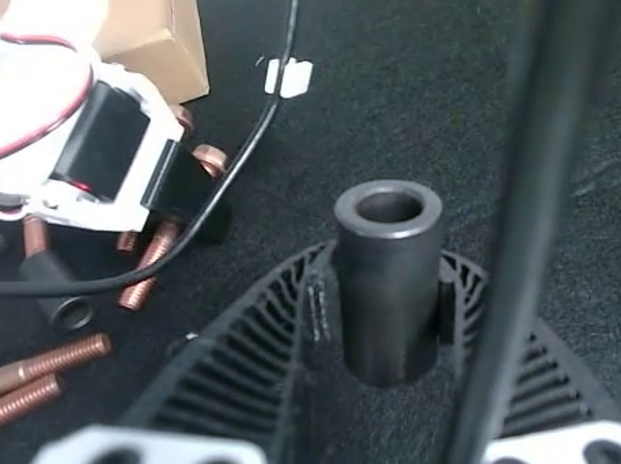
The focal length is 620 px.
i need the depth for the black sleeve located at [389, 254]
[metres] 0.10 m
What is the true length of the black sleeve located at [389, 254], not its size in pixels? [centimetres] 4 cm
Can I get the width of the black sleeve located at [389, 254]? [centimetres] 2 cm
